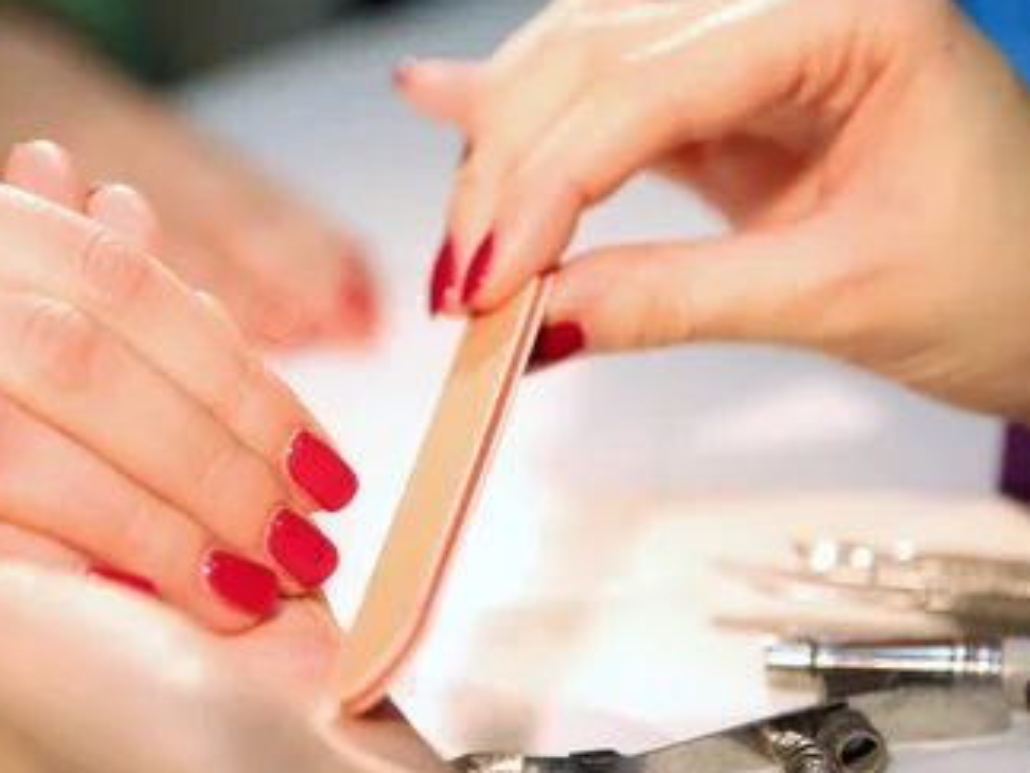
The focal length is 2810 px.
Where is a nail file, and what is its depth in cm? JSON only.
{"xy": [437, 501], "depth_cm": 48.4}
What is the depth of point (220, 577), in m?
0.48
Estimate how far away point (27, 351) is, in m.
0.48
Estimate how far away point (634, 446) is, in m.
0.63
